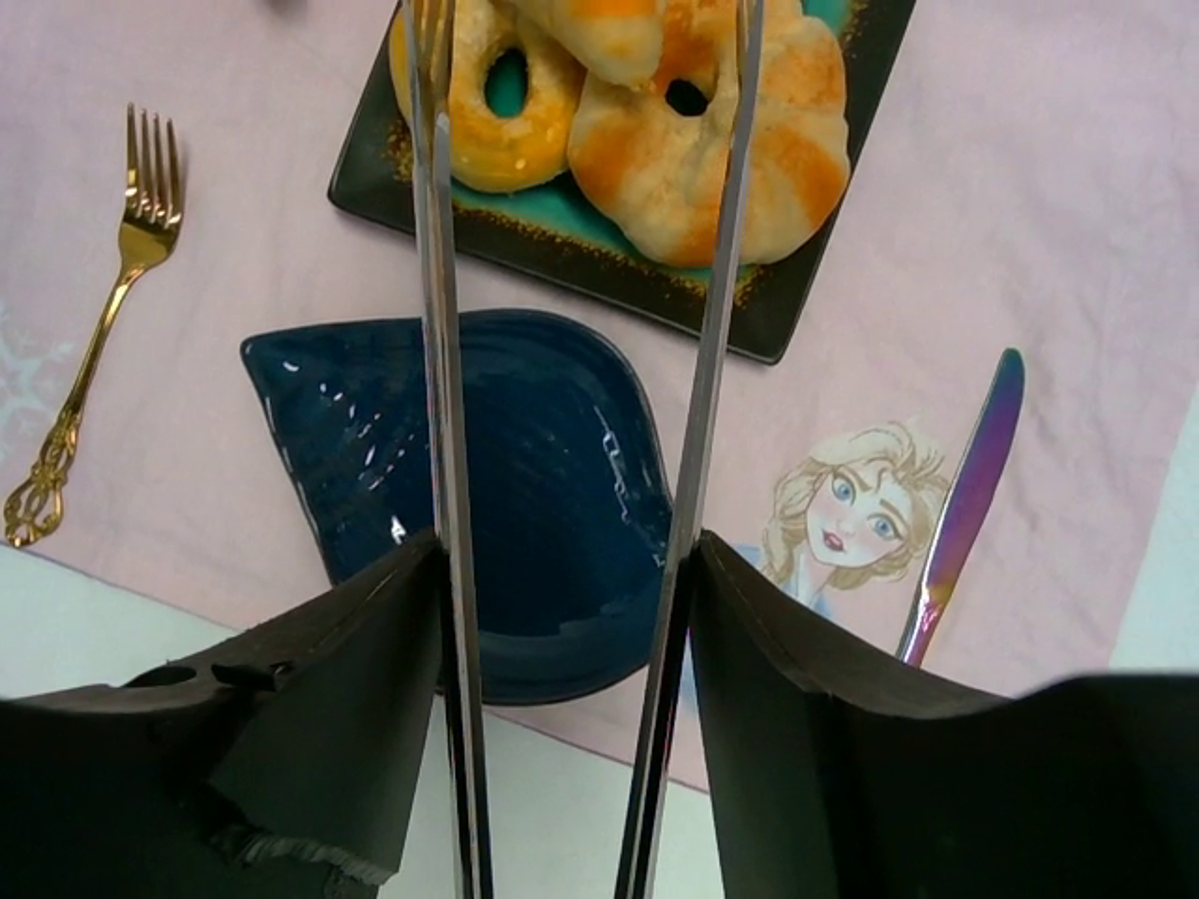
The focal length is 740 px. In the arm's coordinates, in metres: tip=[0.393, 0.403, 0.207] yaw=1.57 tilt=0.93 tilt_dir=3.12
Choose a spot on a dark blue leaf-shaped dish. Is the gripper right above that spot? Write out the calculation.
Dark blue leaf-shaped dish: pixel (568, 482)
Going straight down, the gripper lands at: (577, 515)
Offset right in the image ≈ -0.004 m
Offset up in the image ≈ 0.014 m
Image right, in the arm's axes = (cos(yaw), sin(yaw)) = (cos(1.57), sin(1.57)) = (0.001, 1.000)
Image up, in the arm's axes = (-sin(yaw), cos(yaw)) = (-1.000, 0.001)
Move = offset right * image right + offset up * image up = -0.004 * (0.001, 1.000) + 0.014 * (-1.000, 0.001) = (-0.014, -0.004) m
Goal = tip + move = (0.393, 0.403) + (-0.014, -0.004) = (0.379, 0.399) m
Length of the move = sqrt((-0.014)^2 + (-0.004)^2) = 0.015 m
Lined up (within 0.02 m)? 0.015 < 0.02, so yes
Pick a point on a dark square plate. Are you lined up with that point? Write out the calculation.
Dark square plate: pixel (544, 233)
Going straight down, the gripper lands at: (577, 515)
Offset right in the image ≈ -0.015 m
Offset up in the image ≈ 0.121 m
Image right, in the arm's axes = (cos(yaw), sin(yaw)) = (cos(1.57), sin(1.57)) = (0.001, 1.000)
Image up, in the arm's axes = (-sin(yaw), cos(yaw)) = (-1.000, 0.001)
Move = offset right * image right + offset up * image up = -0.015 * (0.001, 1.000) + 0.121 * (-1.000, 0.001) = (-0.121, -0.015) m
Goal = tip + move = (0.393, 0.403) + (-0.121, -0.015) = (0.272, 0.388) m
Length of the move = sqrt((-0.121)^2 + (-0.015)^2) = 0.122 m
Lined up (within 0.02 m)? 0.122 >= 0.02, so no
